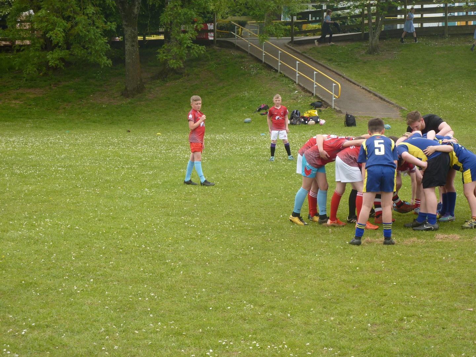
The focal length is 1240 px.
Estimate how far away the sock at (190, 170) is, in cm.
1950.0
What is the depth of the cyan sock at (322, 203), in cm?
1405.0
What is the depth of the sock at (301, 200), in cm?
1393.0
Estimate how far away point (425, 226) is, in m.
13.320
